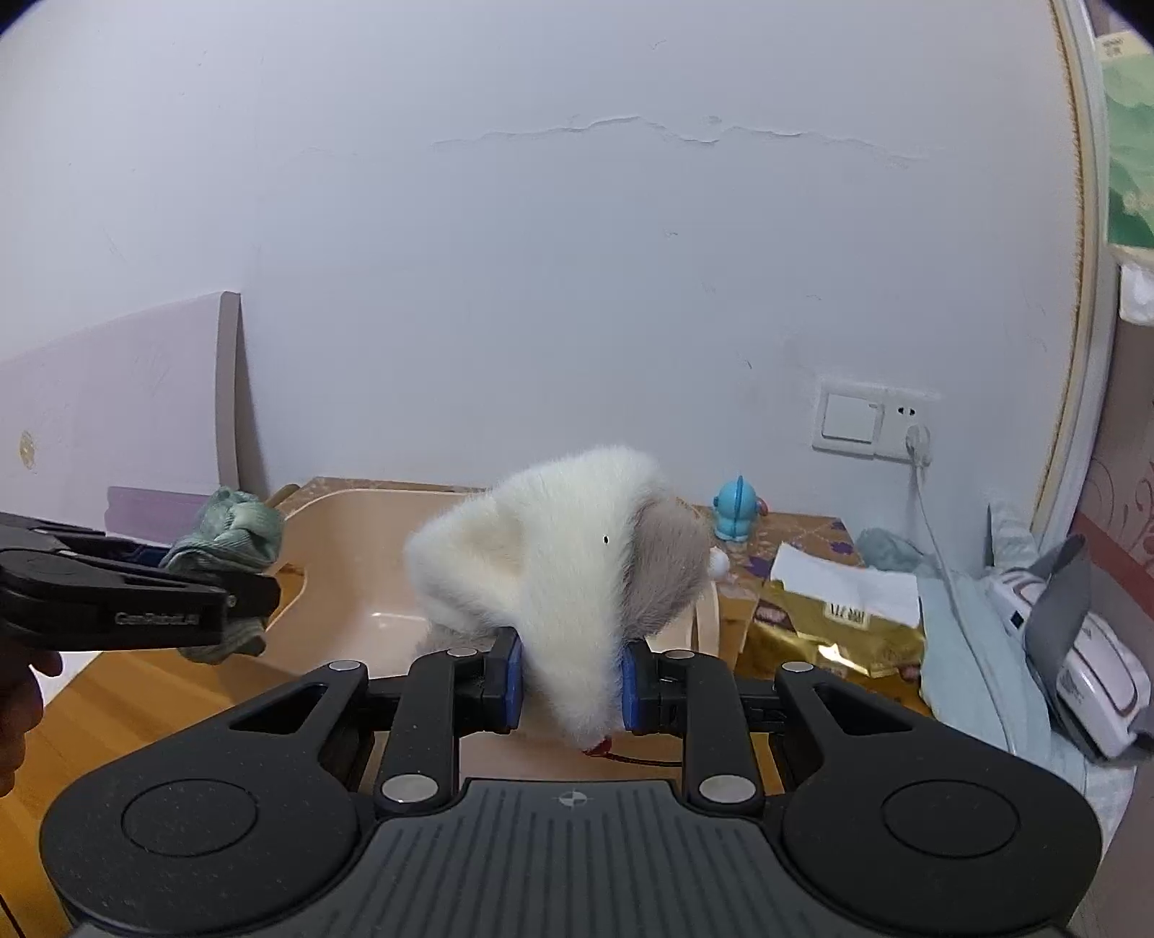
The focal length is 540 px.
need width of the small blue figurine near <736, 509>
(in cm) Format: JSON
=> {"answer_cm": 5.1}
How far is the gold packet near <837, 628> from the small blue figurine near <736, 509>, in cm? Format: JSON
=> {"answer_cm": 23.8}
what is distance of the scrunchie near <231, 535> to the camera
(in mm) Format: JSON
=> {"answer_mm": 190}
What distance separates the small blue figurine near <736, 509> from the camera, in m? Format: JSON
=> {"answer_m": 0.563}
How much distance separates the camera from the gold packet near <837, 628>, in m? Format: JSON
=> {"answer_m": 0.340}
